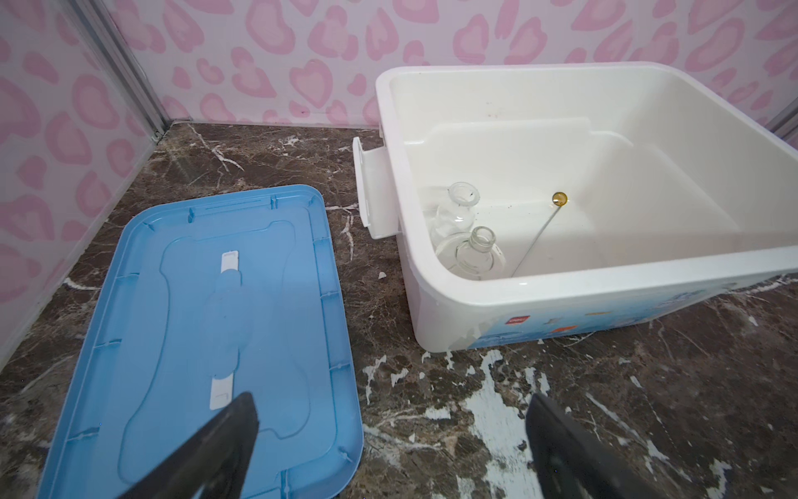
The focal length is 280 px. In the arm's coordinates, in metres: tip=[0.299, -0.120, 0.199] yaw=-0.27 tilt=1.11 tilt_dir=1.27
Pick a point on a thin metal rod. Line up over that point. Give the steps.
Thin metal rod: at (558, 206)
Where the gripper would land: (373, 450)
Error right in the picture ≈ 0.270 m
Error up in the picture ≈ 0.279 m
Picture right, in the arm's axes = (cos(yaw), sin(yaw)) = (cos(-0.27), sin(-0.27)) = (0.964, -0.267)
Picture up, in the arm's axes = (-sin(yaw), cos(yaw)) = (0.267, 0.964)
Move = error right × picture right + error up × picture up = 0.270 × (0.964, -0.267) + 0.279 × (0.267, 0.964) = (0.335, 0.197) m
Target = tip + move = (0.299, -0.120) + (0.335, 0.197) = (0.634, 0.077) m
Length of the move = √(0.335² + 0.197²) = 0.389 m
Lined up before the move (within 0.02 m)? 0.389 ≥ 0.02, so no
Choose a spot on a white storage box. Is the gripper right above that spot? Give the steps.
White storage box: at (674, 226)
Where the gripper would land: (373, 450)
Error right in the picture ≈ 0.311 m
Error up in the picture ≈ 0.175 m
Picture right, in the arm's axes = (cos(yaw), sin(yaw)) = (cos(-0.27), sin(-0.27)) = (0.964, -0.267)
Picture up, in the arm's axes = (-sin(yaw), cos(yaw)) = (0.267, 0.964)
Move = error right × picture right + error up × picture up = 0.311 × (0.964, -0.267) + 0.175 × (0.267, 0.964) = (0.347, 0.086) m
Target = tip + move = (0.299, -0.120) + (0.347, 0.086) = (0.646, -0.034) m
Length of the move = √(0.347² + 0.086²) = 0.357 m
Lined up (within 0.02 m)? 0.357 ≥ 0.02, so no
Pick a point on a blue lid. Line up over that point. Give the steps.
Blue lid: at (192, 328)
Where the gripper would land: (373, 450)
Error right in the picture ≈ -0.192 m
Error up in the picture ≈ 0.101 m
Picture right, in the arm's axes = (cos(yaw), sin(yaw)) = (cos(-0.27), sin(-0.27)) = (0.964, -0.267)
Picture up, in the arm's axes = (-sin(yaw), cos(yaw)) = (0.267, 0.964)
Move = error right × picture right + error up × picture up = -0.192 × (0.964, -0.267) + 0.101 × (0.267, 0.964) = (-0.158, 0.149) m
Target = tip + move = (0.299, -0.120) + (-0.158, 0.149) = (0.141, 0.029) m
Length of the move = √((-0.158)² + 0.149²) = 0.217 m
Lined up before the move (within 0.02 m)? 0.217 ≥ 0.02, so no
